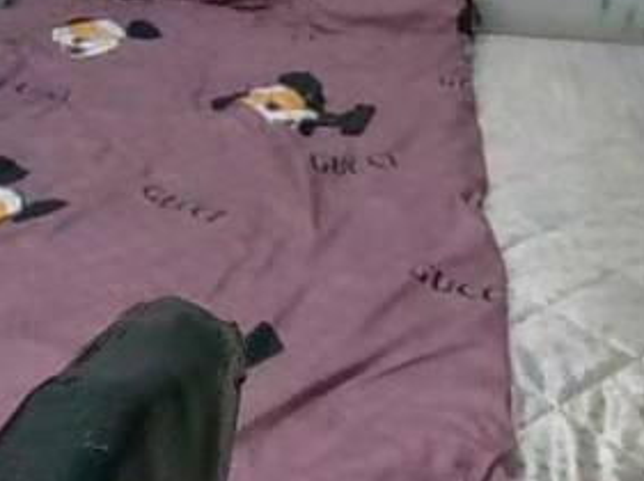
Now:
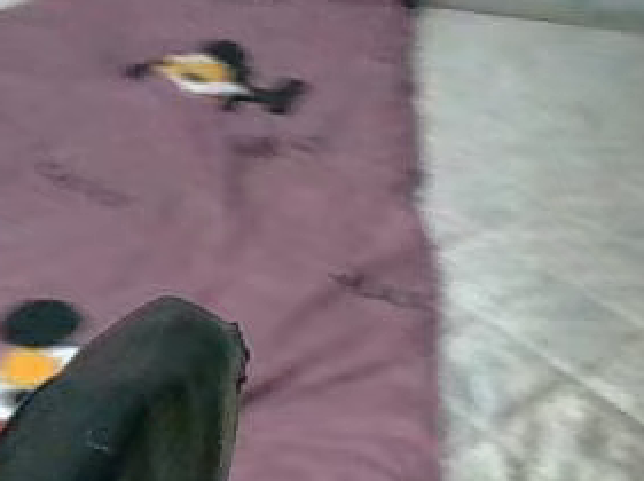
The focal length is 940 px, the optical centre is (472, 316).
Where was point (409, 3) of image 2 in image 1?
[467, 30]
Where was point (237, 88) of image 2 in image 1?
[313, 114]
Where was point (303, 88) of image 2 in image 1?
[373, 111]
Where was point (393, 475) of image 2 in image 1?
[472, 439]
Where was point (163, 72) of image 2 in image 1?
[248, 103]
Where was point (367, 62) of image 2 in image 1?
[431, 86]
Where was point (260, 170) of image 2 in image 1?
[338, 185]
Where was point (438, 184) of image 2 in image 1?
[502, 192]
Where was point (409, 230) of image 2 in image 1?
[476, 233]
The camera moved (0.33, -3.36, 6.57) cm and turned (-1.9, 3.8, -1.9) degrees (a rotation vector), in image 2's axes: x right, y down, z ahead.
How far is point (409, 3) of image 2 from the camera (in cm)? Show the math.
Same point in image 1: (467, 30)
Lens distortion: small
With the camera's turn undone = (467, 30) rotated by (1.9, -3.8, 1.9) degrees = (414, -6)
Parallax in y = -6 − 3 = -9 px, too small to triangulate
Estimated depth ≈ 122.6 cm
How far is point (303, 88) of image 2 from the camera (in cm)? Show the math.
Same point in image 1: (373, 111)
Lens distortion: small
With the camera's turn undone = (373, 111) rotated by (1.9, -3.8, 1.9) degrees = (316, 72)
Parallax in y = 72 − 88 = -16 px
Pixels from centre = 72 − 316 = -244 px
Depth = (focal length × move down − pixels from centre × move ahead) ÷ parallax = (940 × (-3.36) − (-244) × 6.57) ÷ (-16) = (-3158.4 − (-1603.08)) ÷ (-16) = -1555.32 ÷ (-16) = 97.2 cm
